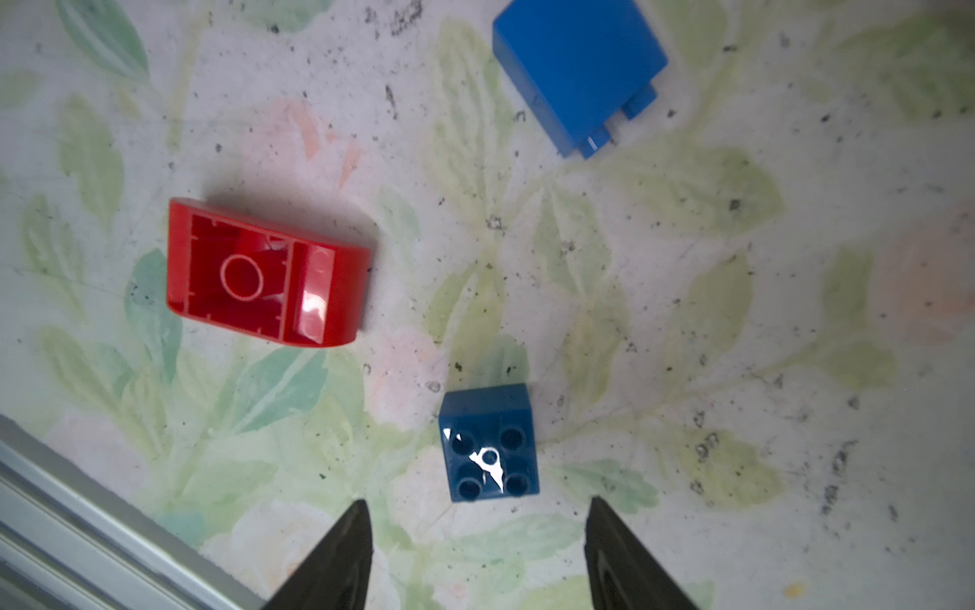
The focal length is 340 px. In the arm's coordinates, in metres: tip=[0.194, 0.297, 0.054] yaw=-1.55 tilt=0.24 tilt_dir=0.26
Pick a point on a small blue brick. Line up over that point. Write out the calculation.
Small blue brick: at (489, 444)
Spot straight below the gripper: (485, 454)
Gap right in the image ≈ 0.002 m
Gap up in the image ≈ 0.004 m
Image right, in the arm's axes = (cos(yaw), sin(yaw)) = (cos(-1.55), sin(-1.55)) = (0.021, -1.000)
Image up, in the arm's axes = (-sin(yaw), cos(yaw)) = (1.000, 0.021)
Move = gap right × image right + gap up × image up = 0.002 × (0.021, -1.000) + 0.004 × (1.000, 0.021) = (0.004, -0.002) m
New position = tip + move = (0.194, 0.297) + (0.004, -0.002) = (0.198, 0.295) m
Length of the move = √(0.004² + (-0.002)²) = 0.004 m
Lined up already (within 0.02 m)? 0.004 < 0.02, so yes
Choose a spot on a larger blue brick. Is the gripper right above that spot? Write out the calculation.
Larger blue brick: at (578, 69)
Spot straight below the gripper: (485, 454)
Gap right in the image ≈ 0.024 m
Gap up in the image ≈ 0.112 m
Image right, in the arm's axes = (cos(yaw), sin(yaw)) = (cos(-1.55), sin(-1.55)) = (0.021, -1.000)
Image up, in the arm's axes = (-sin(yaw), cos(yaw)) = (1.000, 0.021)
Move = gap right × image right + gap up × image up = 0.024 × (0.021, -1.000) + 0.112 × (1.000, 0.021) = (0.113, -0.022) m
New position = tip + move = (0.194, 0.297) + (0.113, -0.022) = (0.307, 0.275) m
Length of the move = √(0.113² + (-0.022)²) = 0.115 m
Lined up (within 0.02 m)? 0.115 ≥ 0.02, so no
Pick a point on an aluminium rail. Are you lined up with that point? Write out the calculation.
Aluminium rail: at (79, 527)
Spot straight below the gripper: (485, 454)
Gap right in the image ≈ -0.193 m
Gap up in the image ≈ -0.059 m
Image right, in the arm's axes = (cos(yaw), sin(yaw)) = (cos(-1.55), sin(-1.55)) = (0.021, -1.000)
Image up, in the arm's axes = (-sin(yaw), cos(yaw)) = (1.000, 0.021)
Move = gap right × image right + gap up × image up = -0.193 × (0.021, -1.000) + (-0.059) × (1.000, 0.021) = (-0.063, 0.192) m
New position = tip + move = (0.194, 0.297) + (-0.063, 0.192) = (0.131, 0.489) m
Length of the move = √((-0.063)² + 0.192²) = 0.202 m
Lined up (within 0.02 m)? 0.202 ≥ 0.02, so no
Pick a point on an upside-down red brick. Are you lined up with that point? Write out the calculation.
Upside-down red brick: at (266, 274)
Spot straight below the gripper: (485, 454)
Gap right in the image ≈ -0.075 m
Gap up in the image ≈ 0.057 m
Image right, in the arm's axes = (cos(yaw), sin(yaw)) = (cos(-1.55), sin(-1.55)) = (0.021, -1.000)
Image up, in the arm's axes = (-sin(yaw), cos(yaw)) = (1.000, 0.021)
Move = gap right × image right + gap up × image up = -0.075 × (0.021, -1.000) + 0.057 × (1.000, 0.021) = (0.055, 0.076) m
New position = tip + move = (0.194, 0.297) + (0.055, 0.076) = (0.249, 0.373) m
Length of the move = √(0.055² + 0.076²) = 0.094 m
Lined up (within 0.02 m)? 0.094 ≥ 0.02, so no
